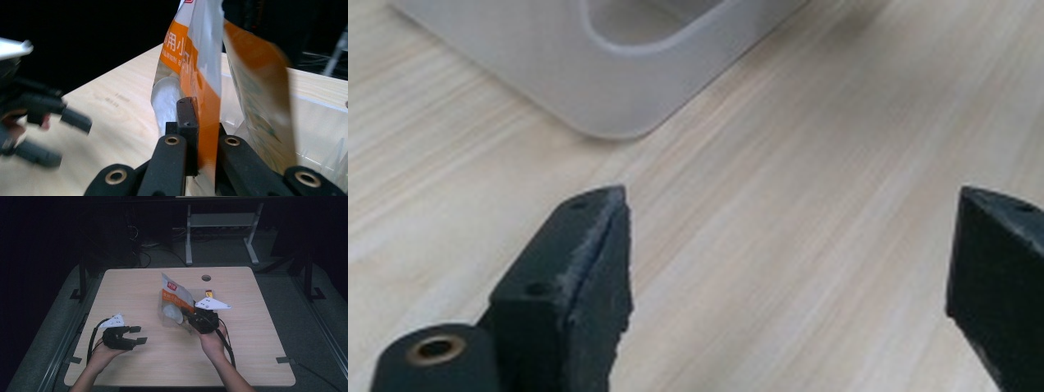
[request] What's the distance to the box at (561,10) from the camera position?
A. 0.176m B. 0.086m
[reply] A
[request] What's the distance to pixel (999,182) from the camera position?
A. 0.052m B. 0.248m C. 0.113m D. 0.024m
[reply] B
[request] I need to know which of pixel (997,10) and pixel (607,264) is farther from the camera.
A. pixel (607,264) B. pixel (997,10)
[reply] B
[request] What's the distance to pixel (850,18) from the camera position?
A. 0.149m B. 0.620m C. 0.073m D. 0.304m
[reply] D
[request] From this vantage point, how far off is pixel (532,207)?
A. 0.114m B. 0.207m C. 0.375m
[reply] B
